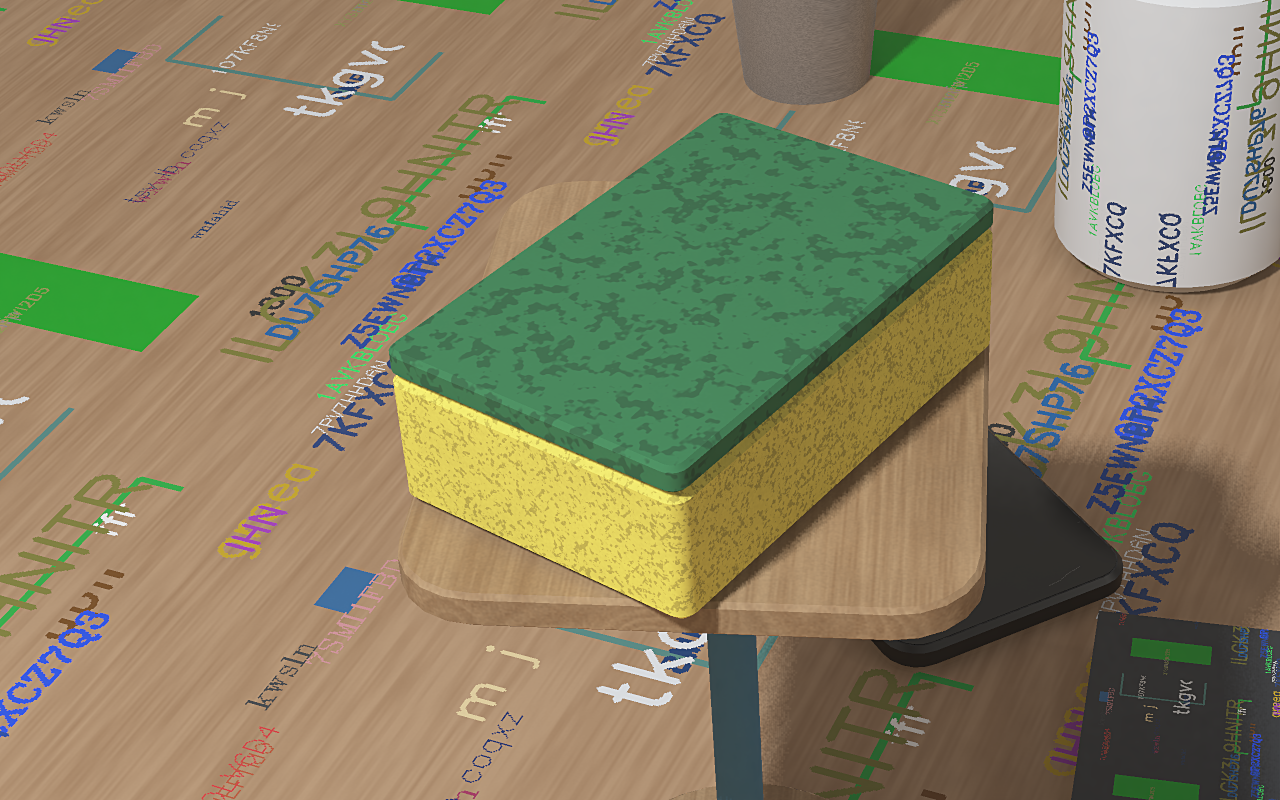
What's the as-the-crow-flies distance from the sponge near column 695, row 357 to the spot at column 586, row 639? approx. 258 millimetres
Which is more close to camera, the spot at column 434, row 267 or the spot at column 1112, row 702? the spot at column 1112, row 702
The sponge near column 695, row 357 — depth? approx. 456 millimetres
Which is the far one, the spot at column 490, row 145 or the spot at column 1194, row 239? the spot at column 490, row 145
Let me know the depth of the spot at column 1110, row 642. approx. 666 millimetres
Depth to the spot at column 972, row 647, please. approx. 685 millimetres
What depth would a depth sensor at the camera report for the spot at column 586, row 639? approx. 701 millimetres
I'd like to know the distance between the spot at column 1112, row 702 and the spot at column 490, row 145. approx. 381 millimetres
